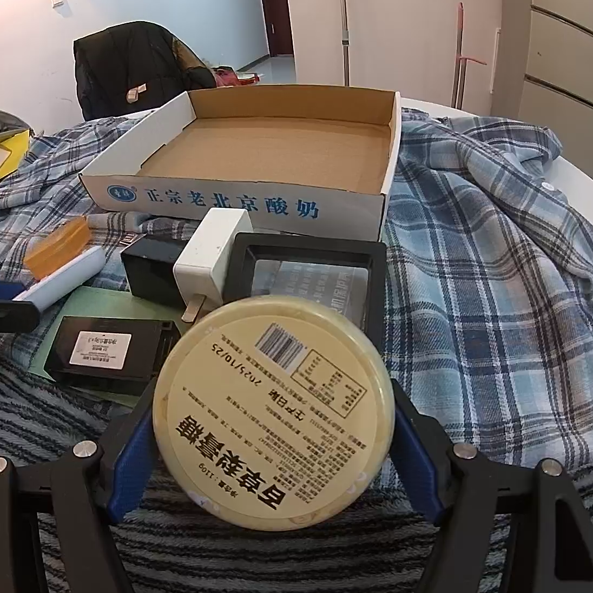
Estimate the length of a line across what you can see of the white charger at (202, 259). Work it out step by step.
True span ≈ 2.3 cm
Opposite edges: (182, 251), (227, 270)
Apparent span = √((227 − 182)² + (270 − 251)²) = 49 px
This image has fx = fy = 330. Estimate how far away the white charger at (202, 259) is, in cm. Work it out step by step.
Depth = focal length × true span / apparent span = 330 × 2.3 / 49 = 15.5 cm
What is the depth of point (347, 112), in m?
0.290
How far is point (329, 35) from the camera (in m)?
1.143
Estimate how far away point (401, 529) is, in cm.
8.6
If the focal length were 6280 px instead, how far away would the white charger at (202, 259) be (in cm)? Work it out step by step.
Depth = focal length × true span / apparent span = 6280 × 2.3 / 49 = 294.8 cm
